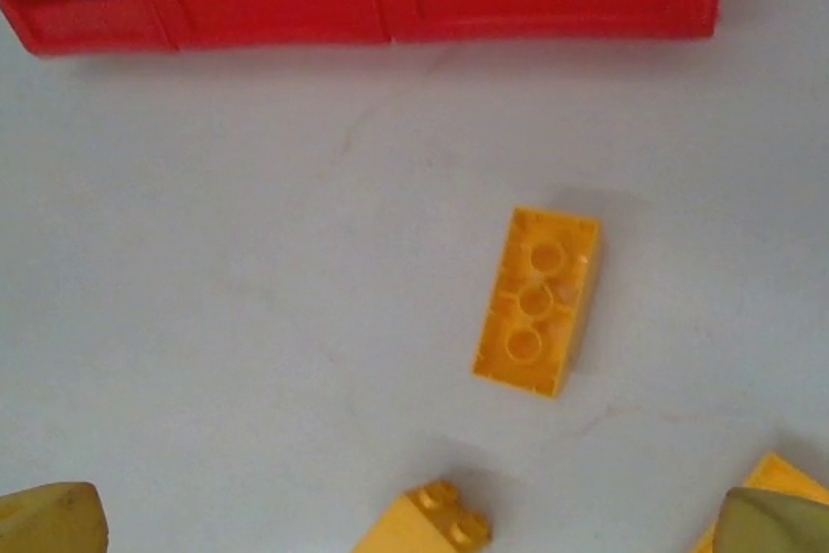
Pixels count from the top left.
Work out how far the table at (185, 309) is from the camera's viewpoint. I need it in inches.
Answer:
The distance between the lens and the table at (185, 309) is 12.4 in.
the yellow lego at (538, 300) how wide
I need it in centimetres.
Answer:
The yellow lego at (538, 300) has a width of 3.4 cm.
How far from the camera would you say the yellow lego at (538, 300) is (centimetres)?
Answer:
The distance between the lens and the yellow lego at (538, 300) is 21.9 cm.
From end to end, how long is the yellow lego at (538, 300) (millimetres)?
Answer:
The maximum extent of the yellow lego at (538, 300) is roughly 63 mm.
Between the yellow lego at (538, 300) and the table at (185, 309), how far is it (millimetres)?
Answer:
In the real scene, the table at (185, 309) and the yellow lego at (538, 300) are separated by 186 mm, point to point.
